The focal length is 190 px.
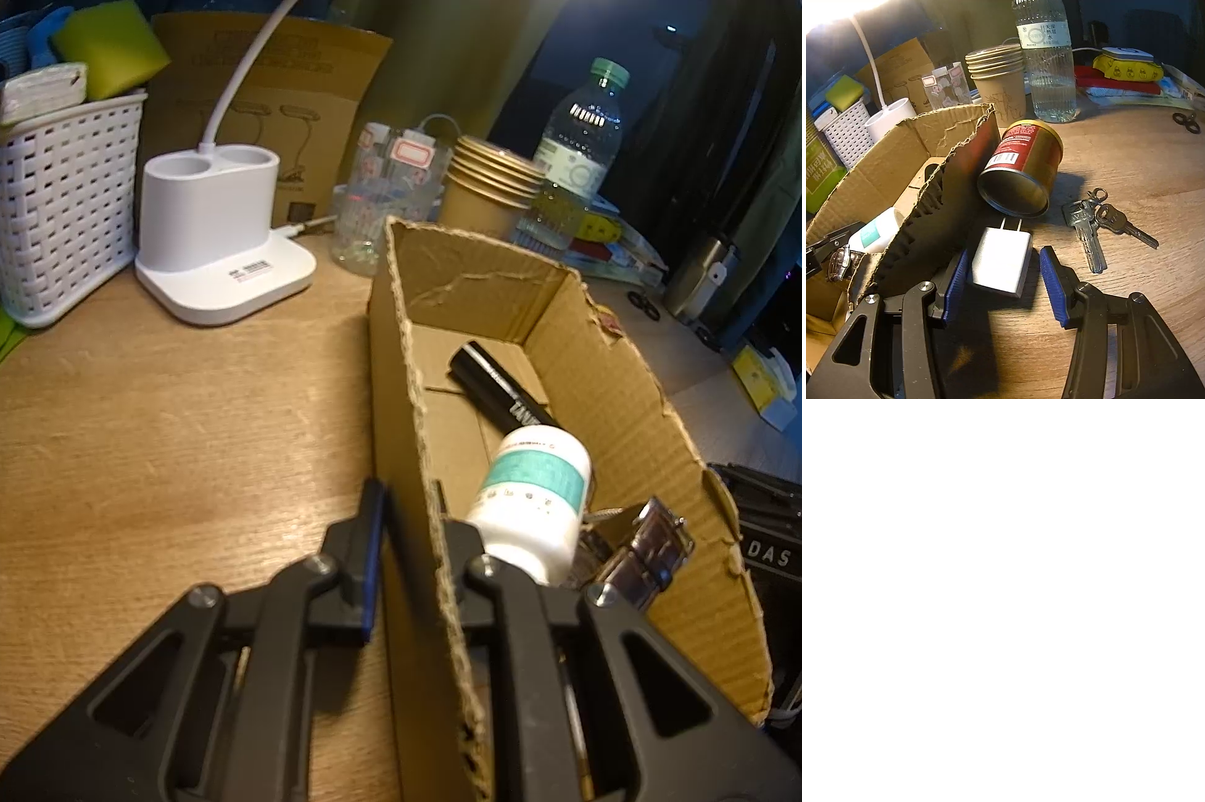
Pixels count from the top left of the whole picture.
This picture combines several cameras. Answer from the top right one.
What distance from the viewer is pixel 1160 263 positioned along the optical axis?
0.10 m

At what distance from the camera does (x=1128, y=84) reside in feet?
0.79

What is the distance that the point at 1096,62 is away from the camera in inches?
10.49

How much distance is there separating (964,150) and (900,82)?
28.0cm

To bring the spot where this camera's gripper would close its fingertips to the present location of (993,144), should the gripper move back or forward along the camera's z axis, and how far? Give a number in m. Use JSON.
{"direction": "forward", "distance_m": 0.022}

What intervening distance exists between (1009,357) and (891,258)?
0.301 feet

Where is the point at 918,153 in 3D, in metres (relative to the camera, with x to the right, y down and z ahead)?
(-0.109, -0.057, 0.214)

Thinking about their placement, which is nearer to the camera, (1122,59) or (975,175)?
(975,175)

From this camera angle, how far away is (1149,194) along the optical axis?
13.9cm

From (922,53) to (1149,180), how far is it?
347 mm

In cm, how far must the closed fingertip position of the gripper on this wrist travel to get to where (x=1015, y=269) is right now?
2.4

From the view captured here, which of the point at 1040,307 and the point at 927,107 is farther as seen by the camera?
the point at 927,107

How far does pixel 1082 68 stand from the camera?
0.29 m

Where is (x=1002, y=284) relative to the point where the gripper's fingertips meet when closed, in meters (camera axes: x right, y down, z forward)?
(-0.002, 0.011, -0.027)

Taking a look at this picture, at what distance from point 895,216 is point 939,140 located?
0.393 feet

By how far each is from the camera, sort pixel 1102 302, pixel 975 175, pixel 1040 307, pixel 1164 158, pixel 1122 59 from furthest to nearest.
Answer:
1. pixel 1122 59
2. pixel 1164 158
3. pixel 975 175
4. pixel 1040 307
5. pixel 1102 302

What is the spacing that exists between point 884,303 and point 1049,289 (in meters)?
0.08

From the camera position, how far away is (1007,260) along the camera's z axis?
0.11m

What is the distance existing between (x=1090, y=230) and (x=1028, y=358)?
3.96 inches

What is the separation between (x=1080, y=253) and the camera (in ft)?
0.41

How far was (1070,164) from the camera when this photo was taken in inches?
7.23

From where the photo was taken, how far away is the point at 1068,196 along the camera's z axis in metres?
0.16

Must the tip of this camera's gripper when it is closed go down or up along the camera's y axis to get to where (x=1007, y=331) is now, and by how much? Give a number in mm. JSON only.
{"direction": "down", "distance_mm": 47}

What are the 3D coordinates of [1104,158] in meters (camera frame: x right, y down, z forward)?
(0.105, -0.043, 0.178)

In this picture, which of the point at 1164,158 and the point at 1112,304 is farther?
the point at 1164,158

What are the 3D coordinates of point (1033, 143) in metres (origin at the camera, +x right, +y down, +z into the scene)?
(0.020, -0.041, 0.131)

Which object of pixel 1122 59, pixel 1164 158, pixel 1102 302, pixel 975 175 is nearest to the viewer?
pixel 1102 302
